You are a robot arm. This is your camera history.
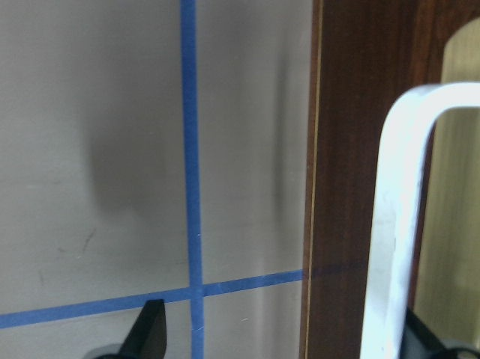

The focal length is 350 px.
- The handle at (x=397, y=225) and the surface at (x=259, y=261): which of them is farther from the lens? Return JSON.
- {"estimate": "surface at (x=259, y=261)"}
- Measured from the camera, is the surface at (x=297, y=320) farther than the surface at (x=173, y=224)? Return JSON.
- {"estimate": true}
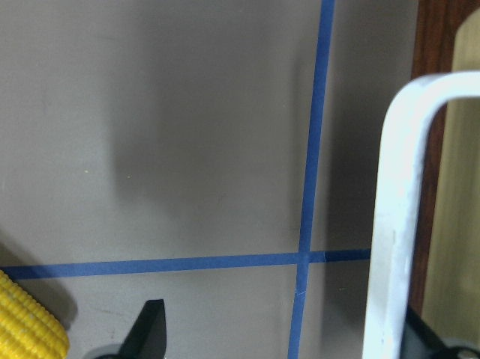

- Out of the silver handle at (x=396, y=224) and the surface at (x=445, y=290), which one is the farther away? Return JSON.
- {"estimate": "surface at (x=445, y=290)"}
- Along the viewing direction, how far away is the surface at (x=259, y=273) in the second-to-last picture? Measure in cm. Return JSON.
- {"estimate_cm": 27.8}
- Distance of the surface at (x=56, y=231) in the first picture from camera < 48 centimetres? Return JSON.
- {"estimate": true}
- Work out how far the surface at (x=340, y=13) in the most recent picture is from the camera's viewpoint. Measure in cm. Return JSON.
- {"estimate_cm": 24.6}
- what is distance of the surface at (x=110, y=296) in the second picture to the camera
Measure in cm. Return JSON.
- {"estimate_cm": 25.2}
